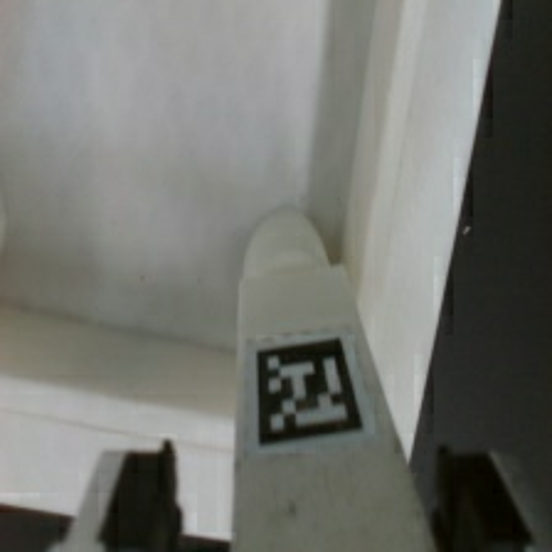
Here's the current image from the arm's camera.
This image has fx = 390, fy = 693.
Q: Distance from the surface at 13,87 to the surface at 479,80? (in cm) Round it. Leave out the unit.
A: 14
Q: Need depth of the surface at 516,183 from the camera. (in cm) Round it. Leave out the unit.
A: 15
Q: Any idea how far the surface at 516,183 is from the surface at 259,311? (in cm) Round it. Leave out the unit.
A: 11
Q: How far from the camera would you say the surface at 259,311 is? (in cm) Round it. Leave out the unit.
A: 10
Q: How far apart are the surface at 528,272 and the surface at 227,494 in real space, point to point? (in cm) Round it. Leave out the unit.
A: 13
Q: The surface at 528,272: how much farther than the surface at 479,80? (in cm) Round it. Leave out the unit.
A: 5
